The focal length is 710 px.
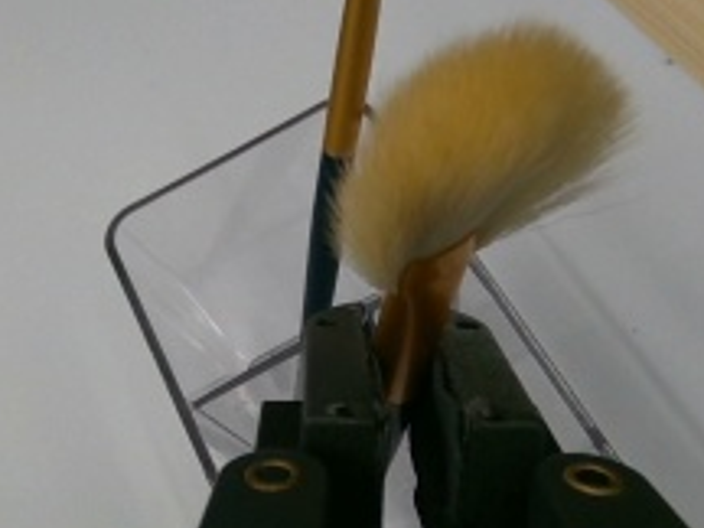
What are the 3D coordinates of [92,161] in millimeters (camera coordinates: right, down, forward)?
(-103, -41, 279)

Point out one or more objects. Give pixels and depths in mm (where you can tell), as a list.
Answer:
- clear holder [167, 317]
- fluffy brush [484, 141]: 83 mm
- thin brush [347, 99]: 142 mm

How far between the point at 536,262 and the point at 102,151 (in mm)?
171

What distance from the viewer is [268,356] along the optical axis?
23.4 cm

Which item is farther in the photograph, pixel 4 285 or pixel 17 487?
pixel 4 285

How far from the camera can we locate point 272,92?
0.281 meters

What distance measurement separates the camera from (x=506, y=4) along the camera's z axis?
0.287 m

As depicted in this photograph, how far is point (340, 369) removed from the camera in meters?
0.091

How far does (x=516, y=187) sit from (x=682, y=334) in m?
0.167

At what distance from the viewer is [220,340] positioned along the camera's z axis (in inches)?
9.43

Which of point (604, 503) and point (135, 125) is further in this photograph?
point (135, 125)

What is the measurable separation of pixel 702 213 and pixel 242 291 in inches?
6.18

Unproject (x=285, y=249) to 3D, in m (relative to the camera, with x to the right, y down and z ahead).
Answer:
(-0.024, -0.005, 0.251)

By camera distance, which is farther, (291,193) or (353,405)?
(291,193)

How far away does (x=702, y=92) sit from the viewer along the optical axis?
264 millimetres

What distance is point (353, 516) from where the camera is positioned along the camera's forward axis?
7.8 centimetres

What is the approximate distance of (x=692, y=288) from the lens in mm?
231

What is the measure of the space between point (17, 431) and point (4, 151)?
0.119m
